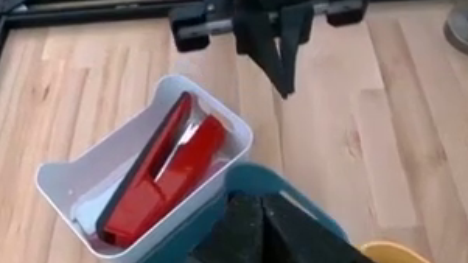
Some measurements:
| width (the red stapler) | 6.0 centimeters. |
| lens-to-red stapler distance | 51.1 centimeters. |
